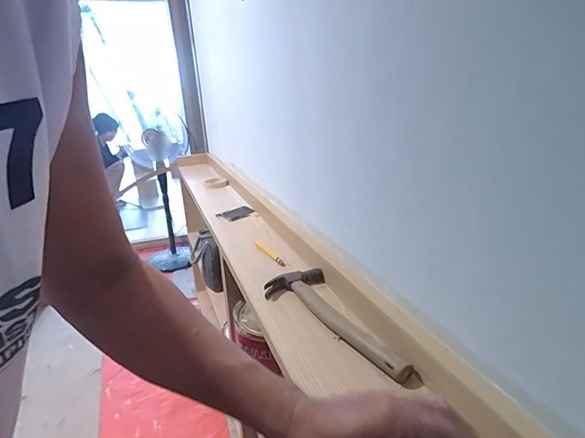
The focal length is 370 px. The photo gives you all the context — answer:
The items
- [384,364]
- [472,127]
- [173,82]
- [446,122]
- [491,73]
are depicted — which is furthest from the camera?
[173,82]

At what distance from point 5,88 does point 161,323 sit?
20.7 cm

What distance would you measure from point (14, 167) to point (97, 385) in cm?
168.4

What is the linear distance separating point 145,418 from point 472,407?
1425 mm

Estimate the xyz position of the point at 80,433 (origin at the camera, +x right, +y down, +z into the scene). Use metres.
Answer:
(-0.770, 0.779, 1.355)

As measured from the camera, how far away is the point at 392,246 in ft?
1.689

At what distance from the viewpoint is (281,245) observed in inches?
34.63

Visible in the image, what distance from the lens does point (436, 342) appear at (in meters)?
0.435

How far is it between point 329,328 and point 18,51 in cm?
48.1

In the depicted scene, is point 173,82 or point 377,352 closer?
point 377,352

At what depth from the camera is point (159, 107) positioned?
244.3 centimetres

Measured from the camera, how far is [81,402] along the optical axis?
1.475 m

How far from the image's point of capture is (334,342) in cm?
53.4

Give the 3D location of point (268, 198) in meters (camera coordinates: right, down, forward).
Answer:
(-0.064, -0.054, 1.006)

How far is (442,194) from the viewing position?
0.373 meters

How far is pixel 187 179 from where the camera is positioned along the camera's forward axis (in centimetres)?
152.2

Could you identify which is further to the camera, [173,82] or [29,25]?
[173,82]

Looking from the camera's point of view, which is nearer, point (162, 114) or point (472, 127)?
point (472, 127)

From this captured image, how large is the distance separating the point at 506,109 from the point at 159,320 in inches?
11.74

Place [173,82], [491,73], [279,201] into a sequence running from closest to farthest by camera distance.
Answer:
1. [491,73]
2. [279,201]
3. [173,82]

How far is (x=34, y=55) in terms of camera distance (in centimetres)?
20.5

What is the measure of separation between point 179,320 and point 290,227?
512 millimetres

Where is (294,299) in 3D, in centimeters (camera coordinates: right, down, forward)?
(0.3, 13.8, 63.9)
